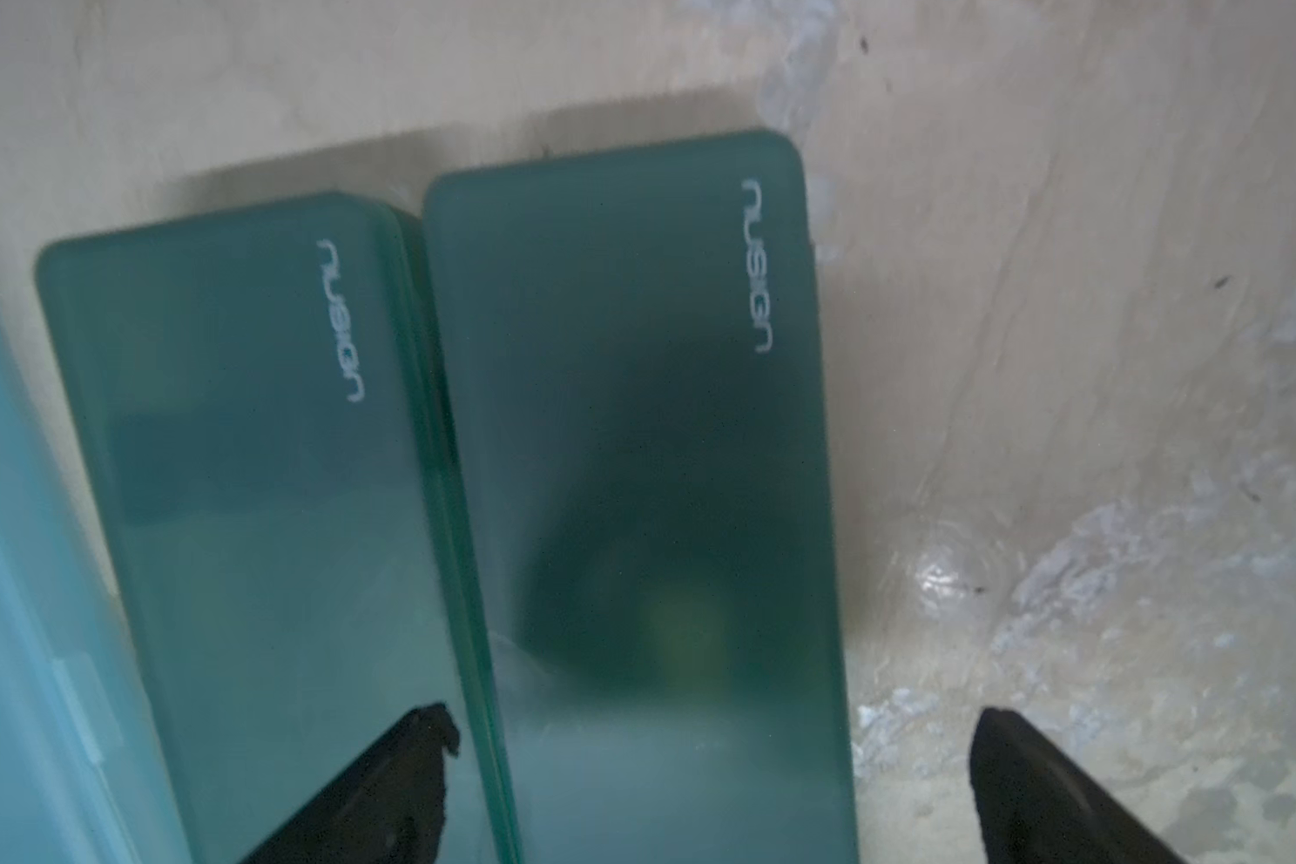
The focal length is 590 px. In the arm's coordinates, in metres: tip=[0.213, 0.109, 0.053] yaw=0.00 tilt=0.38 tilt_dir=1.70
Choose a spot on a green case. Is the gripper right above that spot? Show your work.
Green case: at (624, 272)
Going straight down, the gripper lands at: (719, 673)
Gap right in the image ≈ -0.017 m
Gap up in the image ≈ 0.074 m
Image right, in the arm's axes = (cos(yaw), sin(yaw)) = (cos(0.00), sin(0.00)) = (1.000, 0.000)
Image up, in the arm's axes = (-sin(yaw), cos(yaw)) = (0.000, 1.000)
Move = gap right × image right + gap up × image up = -0.017 × (1.000, 0.000) + 0.074 × (0.000, 1.000) = (-0.017, 0.074) m
Goal = tip + move = (0.213, 0.109) + (-0.017, 0.074) = (0.196, 0.183) m
Length of the move = √((-0.017)² + 0.074²) = 0.076 m
Lined up (within 0.02 m)? 0.076 ≥ 0.02, so no
